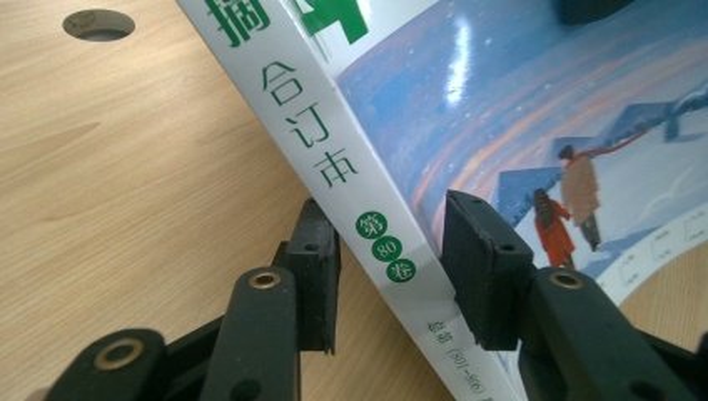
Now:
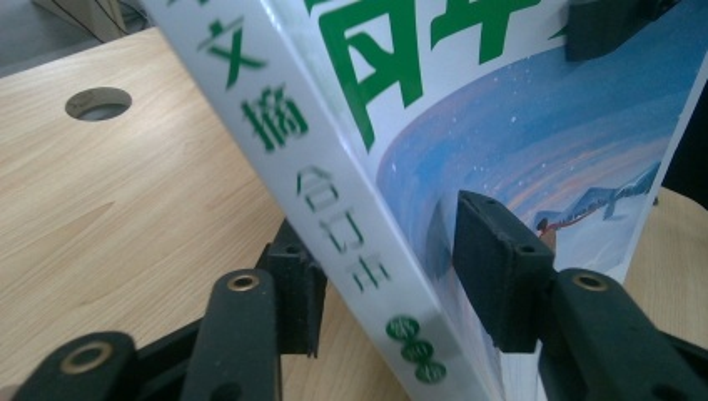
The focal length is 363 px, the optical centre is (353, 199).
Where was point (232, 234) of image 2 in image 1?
[221, 172]
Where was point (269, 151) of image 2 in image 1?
moved
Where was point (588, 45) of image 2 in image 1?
moved
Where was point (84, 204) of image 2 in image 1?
[67, 121]
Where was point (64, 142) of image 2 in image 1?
[56, 57]
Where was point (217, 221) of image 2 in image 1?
[207, 157]
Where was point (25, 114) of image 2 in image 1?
[19, 24]
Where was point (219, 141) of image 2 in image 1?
[221, 79]
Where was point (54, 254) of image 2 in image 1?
[26, 166]
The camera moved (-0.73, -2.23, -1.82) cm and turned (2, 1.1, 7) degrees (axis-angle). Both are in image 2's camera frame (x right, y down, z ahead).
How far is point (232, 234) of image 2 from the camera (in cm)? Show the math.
Match in image 1: (221, 172)
Lens distortion: small
With the camera's turn undone = (221, 172) rotated by (-2, -1.1, -7) degrees = (212, 201)
Disparity in y = 201 - 234 = -33 px
Pixels from centre = 201 - 199 = 2 px
Depth = (focal length · move down - pixels from centre · move ahead) / disparity = (363 · (-2.23) - 2 · (-1.82)) / (-33) = (-809.49 - (-3.64)) / (-33) = -805.85 / (-33) = 24.4 cm
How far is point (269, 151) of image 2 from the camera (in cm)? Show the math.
Match in image 1: it moved, so can't triangulate
Estimated depth ≈ 6.0 cm
